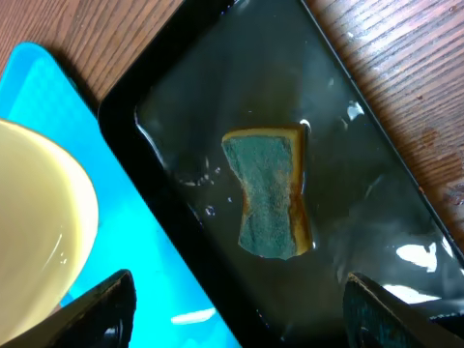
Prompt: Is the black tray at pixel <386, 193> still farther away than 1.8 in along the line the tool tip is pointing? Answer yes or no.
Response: Yes

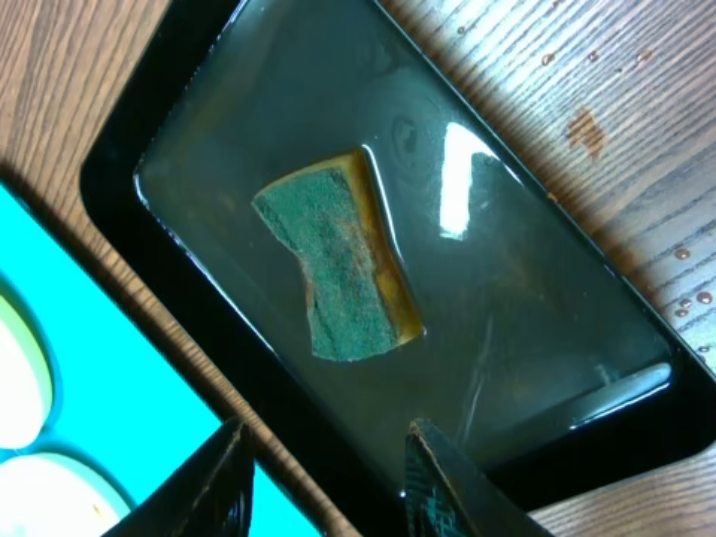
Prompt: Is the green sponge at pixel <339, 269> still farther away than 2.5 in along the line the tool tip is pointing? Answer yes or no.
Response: Yes

